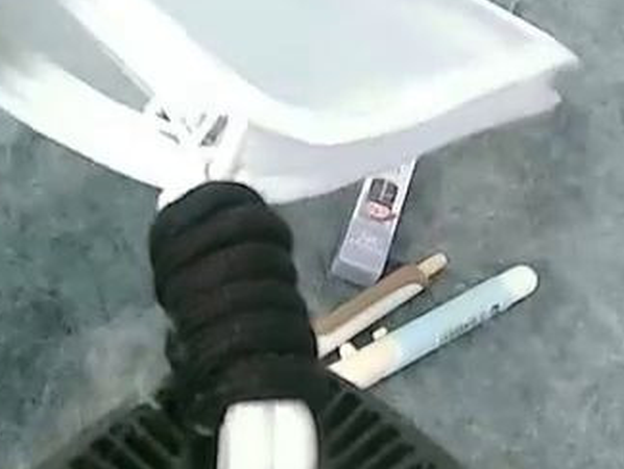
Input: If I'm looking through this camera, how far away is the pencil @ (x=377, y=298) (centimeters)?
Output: 31.9 cm.
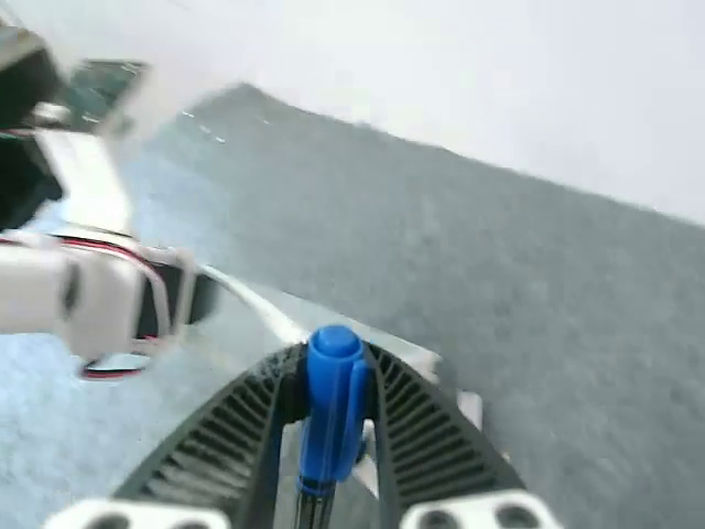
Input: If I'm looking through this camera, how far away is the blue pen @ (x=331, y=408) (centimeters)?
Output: 12.1 cm.
